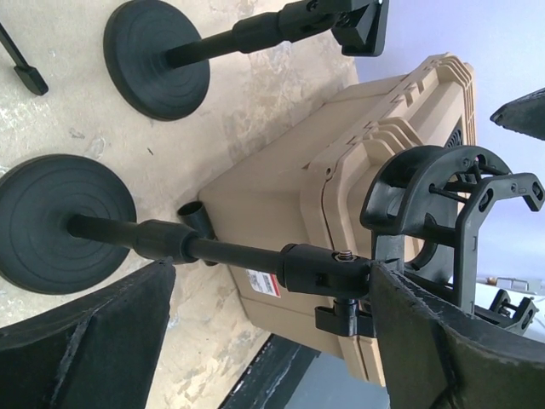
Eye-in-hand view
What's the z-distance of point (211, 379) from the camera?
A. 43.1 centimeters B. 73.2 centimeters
A. 43.1 centimeters
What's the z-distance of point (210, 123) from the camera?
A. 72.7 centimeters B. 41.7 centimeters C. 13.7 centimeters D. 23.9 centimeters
B. 41.7 centimeters
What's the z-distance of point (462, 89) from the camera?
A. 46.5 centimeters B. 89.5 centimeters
A. 46.5 centimeters
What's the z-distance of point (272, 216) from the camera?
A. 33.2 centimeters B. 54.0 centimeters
A. 33.2 centimeters
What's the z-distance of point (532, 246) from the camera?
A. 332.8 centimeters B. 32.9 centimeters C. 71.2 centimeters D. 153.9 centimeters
C. 71.2 centimeters
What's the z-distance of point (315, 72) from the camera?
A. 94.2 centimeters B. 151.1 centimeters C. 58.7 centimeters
C. 58.7 centimeters
